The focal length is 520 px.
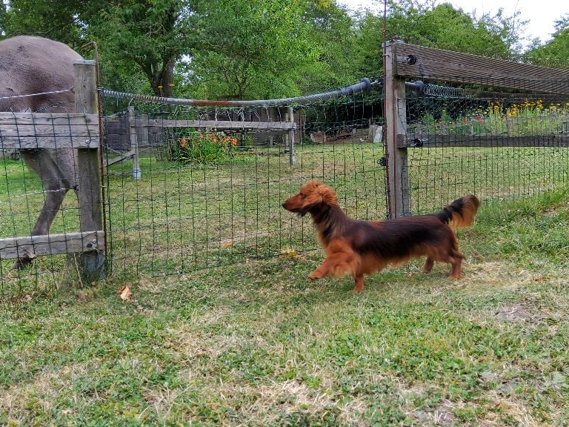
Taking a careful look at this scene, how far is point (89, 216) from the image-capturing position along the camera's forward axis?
4.18 m

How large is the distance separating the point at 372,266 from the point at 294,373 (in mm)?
1574

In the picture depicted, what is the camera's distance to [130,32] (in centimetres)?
1277

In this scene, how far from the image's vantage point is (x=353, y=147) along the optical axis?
19.1 feet

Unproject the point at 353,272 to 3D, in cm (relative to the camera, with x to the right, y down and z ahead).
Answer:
(53, 45, 398)

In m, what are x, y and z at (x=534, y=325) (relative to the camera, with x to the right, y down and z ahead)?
(1.53, 0.68, 3.14)

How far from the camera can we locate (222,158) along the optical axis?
442 inches

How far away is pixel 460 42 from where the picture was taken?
25.8 m

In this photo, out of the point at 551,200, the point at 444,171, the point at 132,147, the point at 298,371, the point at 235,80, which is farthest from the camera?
the point at 235,80

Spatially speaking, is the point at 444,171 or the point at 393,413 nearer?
the point at 393,413

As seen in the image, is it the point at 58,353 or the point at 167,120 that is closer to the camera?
the point at 58,353

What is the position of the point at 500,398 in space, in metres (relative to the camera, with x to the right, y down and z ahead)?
(1.00, 0.86, 2.39)

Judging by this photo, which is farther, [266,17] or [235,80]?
[235,80]

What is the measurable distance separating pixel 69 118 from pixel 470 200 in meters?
3.38

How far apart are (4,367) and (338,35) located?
34.7 metres

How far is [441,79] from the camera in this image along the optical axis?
5.16 meters

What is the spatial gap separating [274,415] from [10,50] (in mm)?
4343

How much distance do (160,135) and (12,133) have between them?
8.72 meters

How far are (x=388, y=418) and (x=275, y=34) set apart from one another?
12083 mm

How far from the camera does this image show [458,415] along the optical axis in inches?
89.9

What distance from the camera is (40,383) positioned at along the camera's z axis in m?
2.78

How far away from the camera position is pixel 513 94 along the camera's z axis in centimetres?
614

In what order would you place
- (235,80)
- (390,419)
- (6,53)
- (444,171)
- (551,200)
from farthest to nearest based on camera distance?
(235,80)
(444,171)
(551,200)
(6,53)
(390,419)
